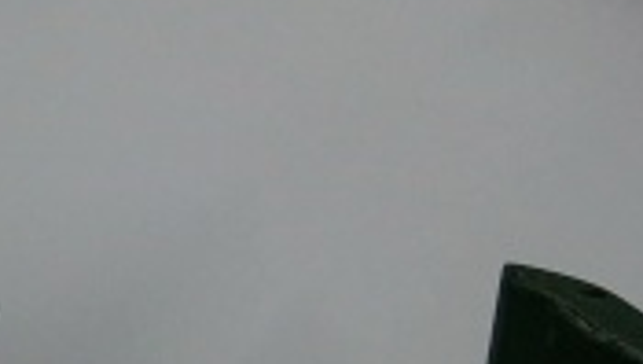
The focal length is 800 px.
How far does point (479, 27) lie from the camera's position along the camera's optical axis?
0.337 metres

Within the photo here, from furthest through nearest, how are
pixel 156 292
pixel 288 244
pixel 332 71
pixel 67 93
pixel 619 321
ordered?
pixel 332 71
pixel 67 93
pixel 288 244
pixel 156 292
pixel 619 321

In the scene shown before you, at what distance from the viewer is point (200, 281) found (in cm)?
22.4

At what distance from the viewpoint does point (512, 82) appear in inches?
12.49

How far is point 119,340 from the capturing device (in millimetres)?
204

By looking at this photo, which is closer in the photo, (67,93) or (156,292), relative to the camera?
(156,292)

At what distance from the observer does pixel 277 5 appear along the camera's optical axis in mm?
320

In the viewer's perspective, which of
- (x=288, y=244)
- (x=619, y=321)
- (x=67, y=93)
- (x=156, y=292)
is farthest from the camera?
(x=67, y=93)

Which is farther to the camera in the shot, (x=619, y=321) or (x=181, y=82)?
(x=181, y=82)

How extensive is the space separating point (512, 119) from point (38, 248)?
0.173 m

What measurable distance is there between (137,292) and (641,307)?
0.492ft

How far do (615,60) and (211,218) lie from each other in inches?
7.24

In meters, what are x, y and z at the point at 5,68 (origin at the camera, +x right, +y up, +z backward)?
(-0.108, 0.040, -0.263)

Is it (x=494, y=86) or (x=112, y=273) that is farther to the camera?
(x=494, y=86)

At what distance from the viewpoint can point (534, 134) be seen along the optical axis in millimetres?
300

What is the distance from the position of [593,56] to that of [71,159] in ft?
0.683

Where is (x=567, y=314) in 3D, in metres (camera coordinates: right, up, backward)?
(0.027, -0.015, -0.094)

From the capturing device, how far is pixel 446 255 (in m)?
0.252

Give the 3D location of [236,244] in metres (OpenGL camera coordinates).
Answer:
(-0.025, -0.018, -0.236)

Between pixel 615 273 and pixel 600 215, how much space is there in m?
0.024

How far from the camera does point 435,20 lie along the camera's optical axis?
13.12 inches

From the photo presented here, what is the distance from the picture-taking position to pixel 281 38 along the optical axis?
0.306 meters

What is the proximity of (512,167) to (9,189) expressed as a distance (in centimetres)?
16.6
